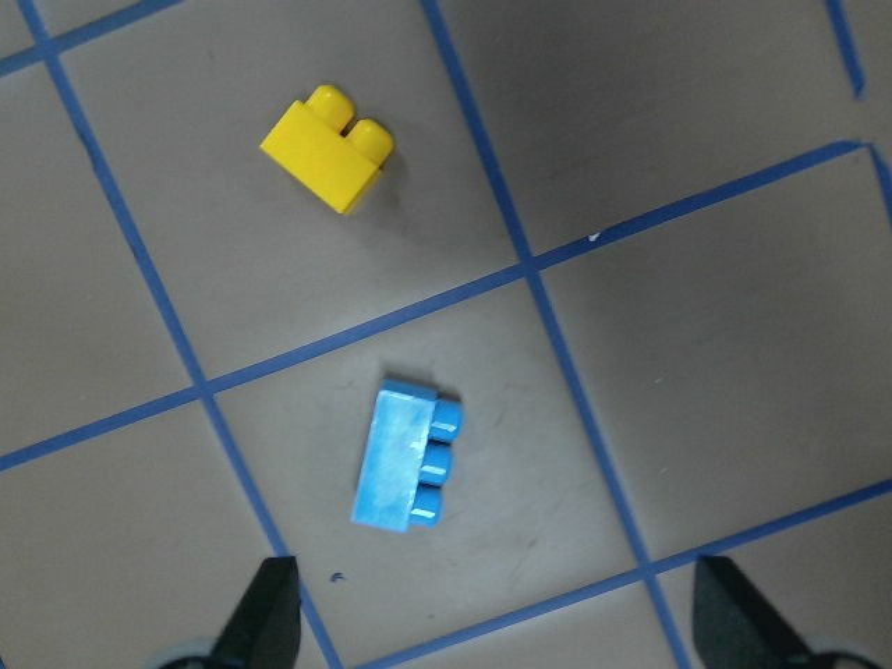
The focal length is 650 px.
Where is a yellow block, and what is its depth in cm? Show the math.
Location: (336, 166)
Edges: (288, 110), (374, 180)
Size in the image = √((374 − 288)² + (180 − 110)²) = 111 px
Real size ≈ 6.5 cm
Distance = focal length × real size ÷ size in the image = 650 × 6.5 ÷ 111 = 38.1 cm
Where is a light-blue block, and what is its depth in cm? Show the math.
Location: (407, 463)
Edges: (391, 530), (424, 387)
Size in the image = √((424 − 391)² + (530 − 387)²) = 147 px
Real size ≈ 9.7 cm
Distance = focal length × real size ÷ size in the image = 650 × 9.7 ÷ 147 = 42.9 cm
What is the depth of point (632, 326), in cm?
44.0
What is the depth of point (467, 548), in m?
0.467
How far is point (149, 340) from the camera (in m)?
0.439
